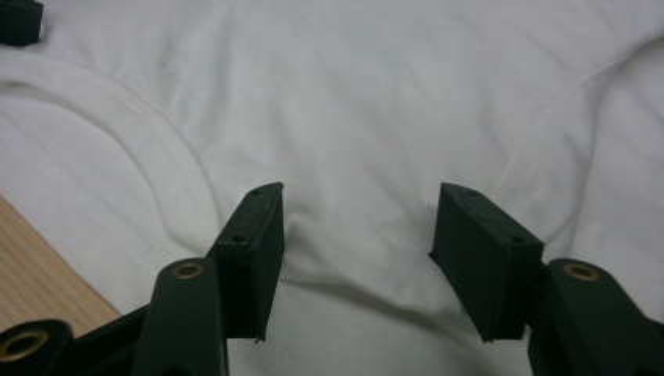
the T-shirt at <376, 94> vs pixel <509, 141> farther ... the T-shirt at <376, 94>
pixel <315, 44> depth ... 15.6 cm
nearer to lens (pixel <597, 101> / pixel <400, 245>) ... pixel <400, 245>
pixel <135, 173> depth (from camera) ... 11.1 cm
